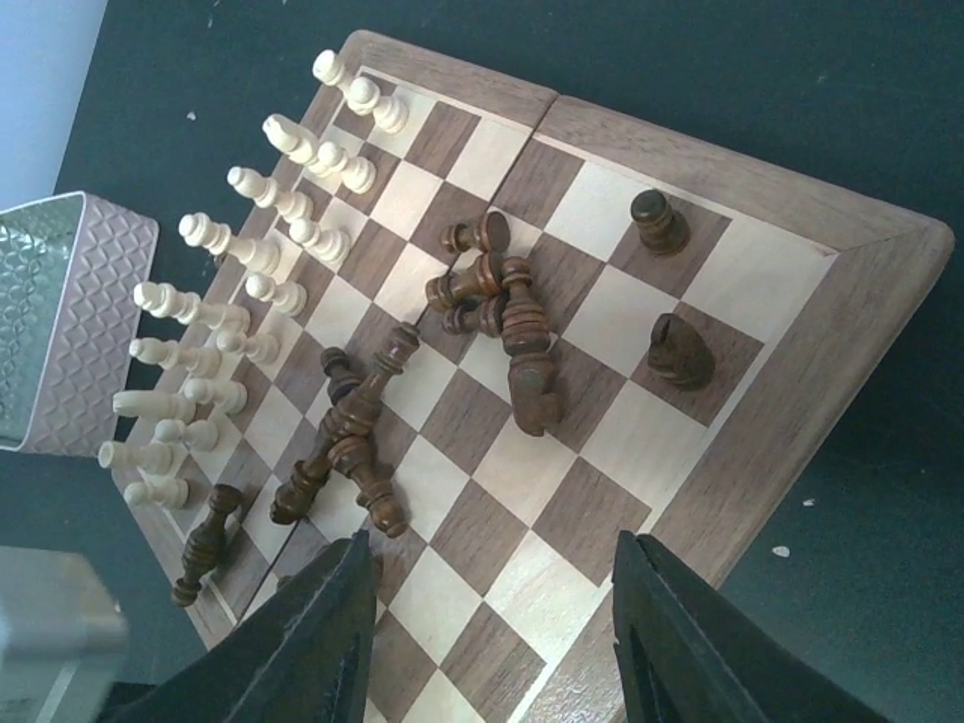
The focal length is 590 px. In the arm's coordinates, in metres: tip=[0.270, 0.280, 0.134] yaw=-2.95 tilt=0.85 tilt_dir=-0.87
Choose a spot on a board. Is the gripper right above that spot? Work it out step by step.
Board: pixel (802, 274)
Where the gripper would land: (652, 546)
Error right in the image ≈ 0.051 m
Error up in the image ≈ 0.079 m
Image right, in the arm's axes = (cos(yaw), sin(yaw)) = (cos(-2.95), sin(-2.95)) = (-0.982, -0.190)
Image up, in the arm's axes = (-sin(yaw), cos(yaw)) = (0.190, -0.982)
Move = error right * image right + error up * image up = 0.051 * (-0.982, -0.190) + 0.079 * (0.190, -0.982) = (-0.035, -0.087) m
Target = tip + move = (0.270, 0.280) + (-0.035, -0.087) = (0.235, 0.193) m
Distance to move = sqrt((-0.035)^2 + (-0.087)^2) = 0.094 m
Lined up (within 0.02 m)? 0.094 >= 0.02, so no
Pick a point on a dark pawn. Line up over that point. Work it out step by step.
Dark pawn: pixel (665, 229)
Where the gripper would land: (652, 546)
Error right in the image ≈ 0.016 m
Error up in the image ≈ 0.096 m
Image right, in the arm's axes = (cos(yaw), sin(yaw)) = (cos(-2.95), sin(-2.95)) = (-0.982, -0.190)
Image up, in the arm's axes = (-sin(yaw), cos(yaw)) = (0.190, -0.982)
Move = error right * image right + error up * image up = 0.016 * (-0.982, -0.190) + 0.096 * (0.190, -0.982) = (0.003, -0.097) m
Target = tip + move = (0.270, 0.280) + (0.003, -0.097) = (0.273, 0.183) m
Distance to move = sqrt(0.003^2 + (-0.097)^2) = 0.097 m
Lined up already (within 0.02 m)? 0.097 >= 0.02, so no
